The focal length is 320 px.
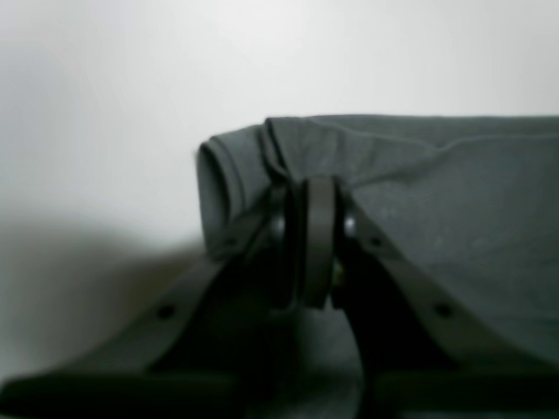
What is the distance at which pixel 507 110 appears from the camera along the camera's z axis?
0.147 metres

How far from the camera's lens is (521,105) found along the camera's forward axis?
148mm

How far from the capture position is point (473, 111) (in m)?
0.143

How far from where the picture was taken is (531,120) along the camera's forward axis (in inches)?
5.98

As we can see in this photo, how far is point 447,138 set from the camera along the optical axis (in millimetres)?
143

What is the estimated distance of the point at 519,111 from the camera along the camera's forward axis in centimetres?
14.9

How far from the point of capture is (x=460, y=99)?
0.139m

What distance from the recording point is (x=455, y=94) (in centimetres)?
13.8
